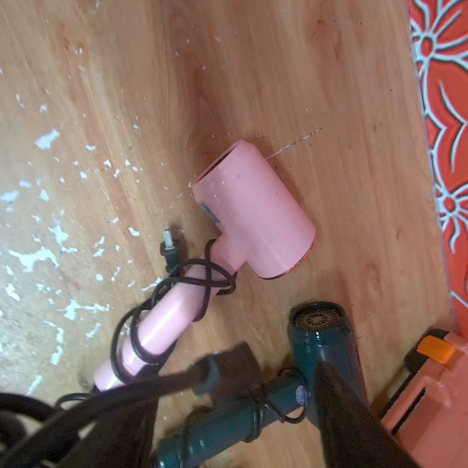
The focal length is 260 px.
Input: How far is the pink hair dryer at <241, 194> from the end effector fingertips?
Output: My estimate: 14.9 centimetres.
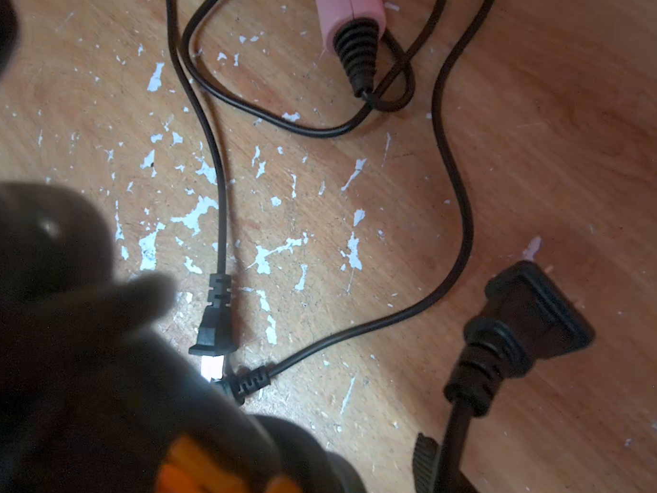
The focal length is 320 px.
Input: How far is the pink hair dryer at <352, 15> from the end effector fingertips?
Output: My estimate: 18.3 centimetres.
